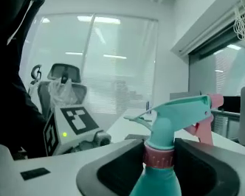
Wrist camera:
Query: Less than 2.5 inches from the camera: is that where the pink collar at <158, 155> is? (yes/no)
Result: No.
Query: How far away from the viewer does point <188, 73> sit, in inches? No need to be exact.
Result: Looks like 62 inches.
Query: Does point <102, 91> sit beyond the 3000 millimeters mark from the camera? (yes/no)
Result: No.
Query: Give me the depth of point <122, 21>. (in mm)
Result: It's 1676 millimeters away.
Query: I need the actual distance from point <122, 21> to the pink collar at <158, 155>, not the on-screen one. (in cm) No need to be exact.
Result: 208 centimeters or so.
